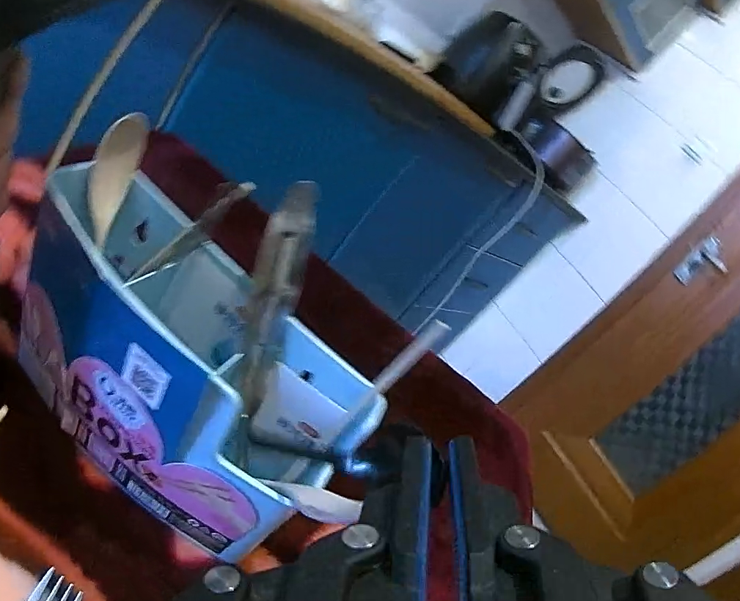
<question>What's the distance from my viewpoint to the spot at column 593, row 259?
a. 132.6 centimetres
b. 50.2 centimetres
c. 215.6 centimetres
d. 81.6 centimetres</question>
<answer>a</answer>
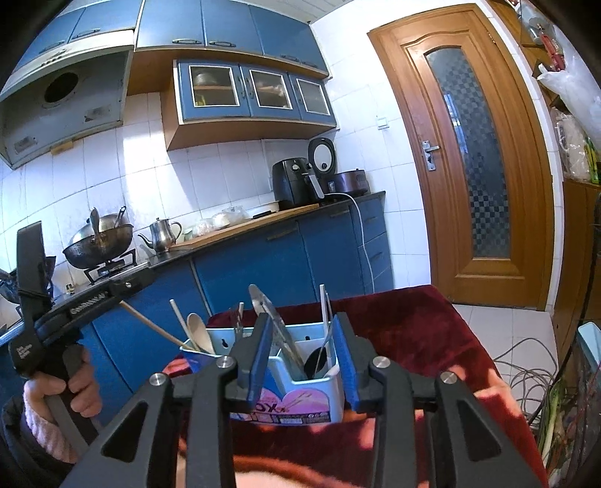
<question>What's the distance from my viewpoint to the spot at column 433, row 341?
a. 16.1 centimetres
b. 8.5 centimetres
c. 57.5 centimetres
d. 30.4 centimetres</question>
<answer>d</answer>
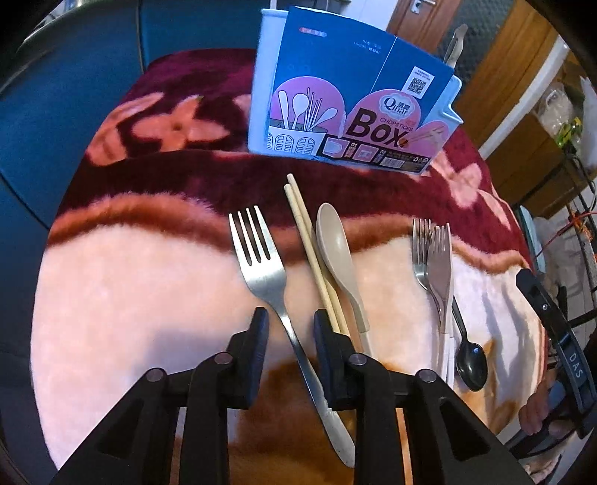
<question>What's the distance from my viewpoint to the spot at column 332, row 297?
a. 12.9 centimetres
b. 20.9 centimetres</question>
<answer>a</answer>
